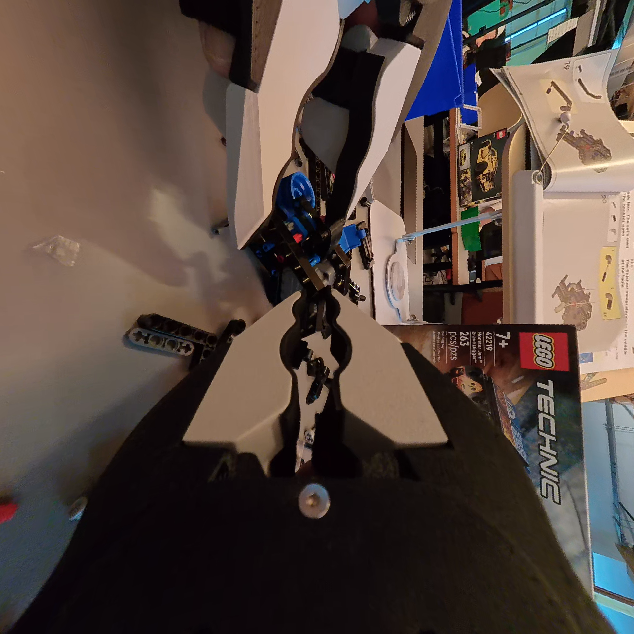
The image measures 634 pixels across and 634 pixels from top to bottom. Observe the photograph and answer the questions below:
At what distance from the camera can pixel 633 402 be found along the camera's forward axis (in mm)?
4913

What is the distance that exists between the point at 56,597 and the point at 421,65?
20.9cm

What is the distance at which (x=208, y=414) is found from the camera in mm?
69

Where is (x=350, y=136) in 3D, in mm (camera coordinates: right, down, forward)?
(18, -97, 143)

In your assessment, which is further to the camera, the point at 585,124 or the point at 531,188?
the point at 585,124

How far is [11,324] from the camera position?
9.2 cm

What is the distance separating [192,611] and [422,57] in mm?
200

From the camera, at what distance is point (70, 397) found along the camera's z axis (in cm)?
10.5

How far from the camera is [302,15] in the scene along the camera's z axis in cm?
8.3

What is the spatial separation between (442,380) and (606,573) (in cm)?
808.8

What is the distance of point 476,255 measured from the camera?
3.38m

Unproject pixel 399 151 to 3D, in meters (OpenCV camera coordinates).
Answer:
(0.151, -0.302, 0.484)

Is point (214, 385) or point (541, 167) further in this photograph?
point (541, 167)

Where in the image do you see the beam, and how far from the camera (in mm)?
(303, 262), 141 mm

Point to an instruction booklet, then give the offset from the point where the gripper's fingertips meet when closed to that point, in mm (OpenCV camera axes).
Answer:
[583,171], offset (280, -138, 128)

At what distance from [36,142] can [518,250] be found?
38.5 centimetres

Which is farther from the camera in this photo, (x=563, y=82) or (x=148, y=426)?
(x=563, y=82)

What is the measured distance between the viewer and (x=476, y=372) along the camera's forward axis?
234 millimetres

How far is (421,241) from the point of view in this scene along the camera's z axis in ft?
2.02
